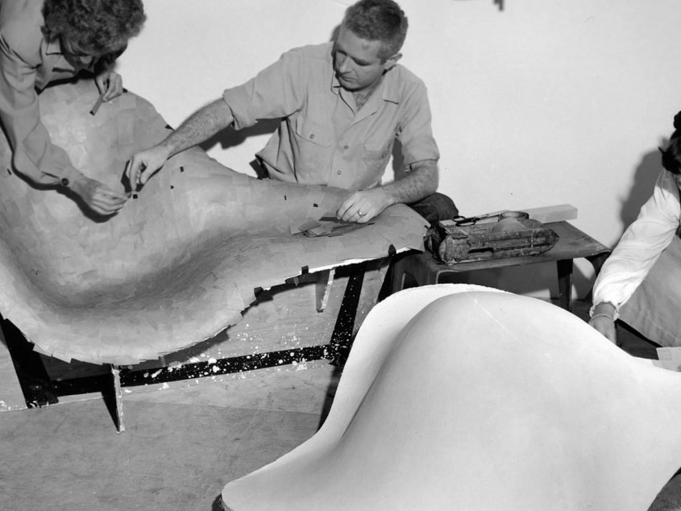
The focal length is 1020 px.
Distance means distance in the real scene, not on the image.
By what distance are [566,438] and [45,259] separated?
6.34ft

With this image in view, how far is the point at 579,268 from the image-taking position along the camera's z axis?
4224mm

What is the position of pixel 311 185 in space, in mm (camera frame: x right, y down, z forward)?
(-103, -249, 3628)

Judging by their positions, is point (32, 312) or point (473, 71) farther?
point (473, 71)

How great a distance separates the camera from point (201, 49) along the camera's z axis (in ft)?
12.9

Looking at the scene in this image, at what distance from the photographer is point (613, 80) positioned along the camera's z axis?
3.96 meters

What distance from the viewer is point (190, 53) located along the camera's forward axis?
393cm

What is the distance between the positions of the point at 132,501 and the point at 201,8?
1.91 meters

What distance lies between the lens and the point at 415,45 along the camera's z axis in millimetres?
3882

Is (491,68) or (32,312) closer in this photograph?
(32,312)

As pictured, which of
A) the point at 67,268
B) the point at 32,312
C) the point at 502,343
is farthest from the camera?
the point at 67,268

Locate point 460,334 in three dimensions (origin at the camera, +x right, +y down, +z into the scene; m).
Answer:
(0.29, 0.19, 2.43)

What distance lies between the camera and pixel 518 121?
4.02 meters

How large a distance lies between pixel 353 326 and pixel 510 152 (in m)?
1.01

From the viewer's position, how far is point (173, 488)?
294cm

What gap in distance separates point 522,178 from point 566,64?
0.48m

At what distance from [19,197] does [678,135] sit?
2.12 metres

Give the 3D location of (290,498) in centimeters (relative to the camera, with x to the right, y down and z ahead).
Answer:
(-12, 58, 242)

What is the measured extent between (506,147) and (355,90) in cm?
80

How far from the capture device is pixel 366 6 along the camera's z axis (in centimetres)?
339

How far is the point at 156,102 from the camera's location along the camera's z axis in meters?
4.03

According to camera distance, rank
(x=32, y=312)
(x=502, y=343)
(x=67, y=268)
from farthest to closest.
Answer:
(x=67, y=268)
(x=32, y=312)
(x=502, y=343)
